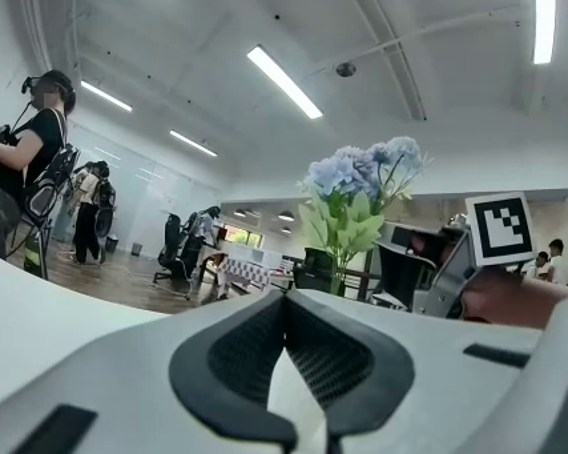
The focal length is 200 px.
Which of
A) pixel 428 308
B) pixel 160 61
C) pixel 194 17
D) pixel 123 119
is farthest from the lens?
pixel 123 119

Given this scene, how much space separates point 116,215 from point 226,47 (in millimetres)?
4386

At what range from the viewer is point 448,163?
2292 millimetres

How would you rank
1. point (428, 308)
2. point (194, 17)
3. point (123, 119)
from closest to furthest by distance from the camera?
point (428, 308)
point (194, 17)
point (123, 119)

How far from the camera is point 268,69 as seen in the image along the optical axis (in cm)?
178.8

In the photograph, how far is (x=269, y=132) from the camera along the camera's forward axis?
4.52 meters

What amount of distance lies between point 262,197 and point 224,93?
253.5 cm

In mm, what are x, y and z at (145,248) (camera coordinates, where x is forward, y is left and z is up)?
(4595, 3508, -634)

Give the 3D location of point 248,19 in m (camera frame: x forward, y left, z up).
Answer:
(1.803, 0.490, 2.717)

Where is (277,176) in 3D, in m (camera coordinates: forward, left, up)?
(4.705, 0.162, 1.210)

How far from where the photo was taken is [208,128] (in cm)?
477.2

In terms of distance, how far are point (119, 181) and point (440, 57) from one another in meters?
6.47

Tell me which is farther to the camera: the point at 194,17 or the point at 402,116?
the point at 402,116

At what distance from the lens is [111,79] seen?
2.98m

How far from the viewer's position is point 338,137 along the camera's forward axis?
3.69 metres

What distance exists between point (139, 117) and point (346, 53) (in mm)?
5025

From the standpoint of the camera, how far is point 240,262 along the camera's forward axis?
9.602 feet

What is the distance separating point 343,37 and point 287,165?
9.658 feet

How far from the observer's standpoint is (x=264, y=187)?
4.97 metres

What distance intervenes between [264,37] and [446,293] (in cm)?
333.9

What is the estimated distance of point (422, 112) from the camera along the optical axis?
2.35 m

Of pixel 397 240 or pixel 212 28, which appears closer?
pixel 397 240

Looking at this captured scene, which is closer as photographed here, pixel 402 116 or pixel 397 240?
pixel 397 240
